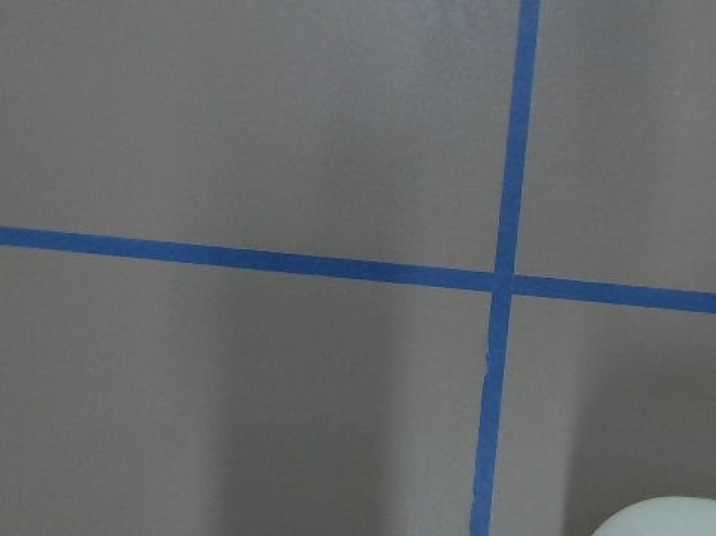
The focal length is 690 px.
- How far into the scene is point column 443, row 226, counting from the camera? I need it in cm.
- 35 cm
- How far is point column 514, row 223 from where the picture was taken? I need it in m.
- 0.35 m
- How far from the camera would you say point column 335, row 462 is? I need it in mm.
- 354 mm
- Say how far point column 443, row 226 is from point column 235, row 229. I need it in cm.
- 11 cm
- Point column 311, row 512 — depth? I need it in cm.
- 35 cm
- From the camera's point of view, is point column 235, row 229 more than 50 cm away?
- No
